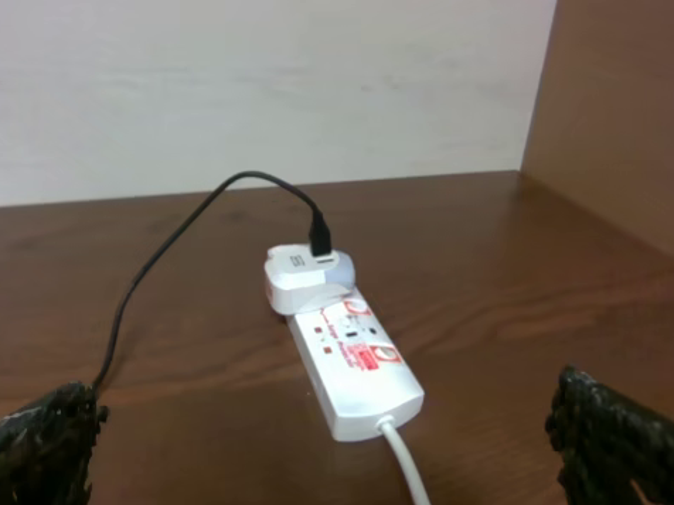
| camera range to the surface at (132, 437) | 27.7 centimeters |
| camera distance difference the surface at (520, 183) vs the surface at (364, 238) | 18.0 centimeters |
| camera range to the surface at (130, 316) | 37.6 centimeters |
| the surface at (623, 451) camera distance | 7.7 centimeters |
